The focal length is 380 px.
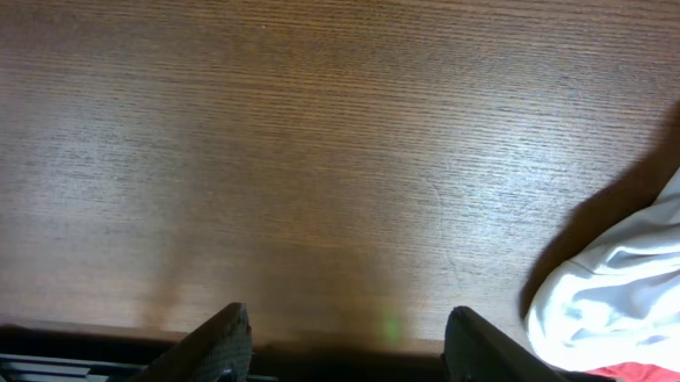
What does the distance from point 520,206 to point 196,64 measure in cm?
19.8

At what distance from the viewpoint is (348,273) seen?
0.271m

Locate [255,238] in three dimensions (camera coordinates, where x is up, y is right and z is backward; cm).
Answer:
(-3.2, -5.7, -25.7)

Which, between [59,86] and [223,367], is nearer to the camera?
[223,367]

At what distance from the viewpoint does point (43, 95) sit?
206 millimetres

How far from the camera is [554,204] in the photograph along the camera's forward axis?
22.1 cm

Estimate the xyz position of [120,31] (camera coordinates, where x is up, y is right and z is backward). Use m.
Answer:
(0.077, -0.106, -0.182)

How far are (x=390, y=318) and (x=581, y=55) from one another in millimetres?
220

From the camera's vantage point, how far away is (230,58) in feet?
0.608

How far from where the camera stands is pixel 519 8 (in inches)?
6.36

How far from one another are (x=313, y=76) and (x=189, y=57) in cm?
6.2

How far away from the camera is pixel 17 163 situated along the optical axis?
23.5 centimetres

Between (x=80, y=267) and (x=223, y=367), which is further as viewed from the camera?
(x=80, y=267)

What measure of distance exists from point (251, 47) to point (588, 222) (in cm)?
22.0

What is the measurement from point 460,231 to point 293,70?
142 millimetres

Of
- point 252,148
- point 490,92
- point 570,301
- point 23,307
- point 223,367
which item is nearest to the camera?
point 223,367

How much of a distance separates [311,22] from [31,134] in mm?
180

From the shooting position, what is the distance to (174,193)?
9.41 inches

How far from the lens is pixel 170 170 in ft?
0.750

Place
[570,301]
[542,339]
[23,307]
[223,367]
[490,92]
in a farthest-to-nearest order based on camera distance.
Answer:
[23,307] → [542,339] → [570,301] → [490,92] → [223,367]

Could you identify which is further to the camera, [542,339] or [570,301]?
[542,339]

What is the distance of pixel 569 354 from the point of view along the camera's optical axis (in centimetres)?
28.0

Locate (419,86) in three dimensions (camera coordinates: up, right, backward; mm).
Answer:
(52, 40, -186)
